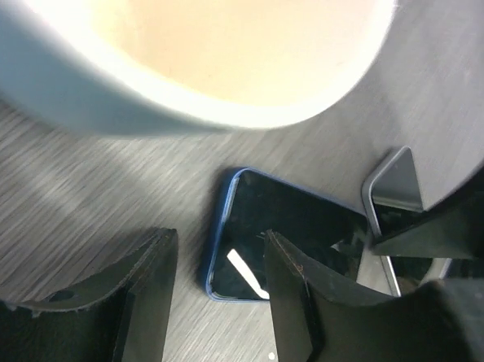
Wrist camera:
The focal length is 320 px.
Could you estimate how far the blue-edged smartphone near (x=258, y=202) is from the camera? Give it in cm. From the lens, the blue-edged smartphone near (x=258, y=202) is about 17.7 cm away.
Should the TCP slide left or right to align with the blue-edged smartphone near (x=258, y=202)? Relative to the gripper, the blue-edged smartphone near (x=258, y=202) is on the right.
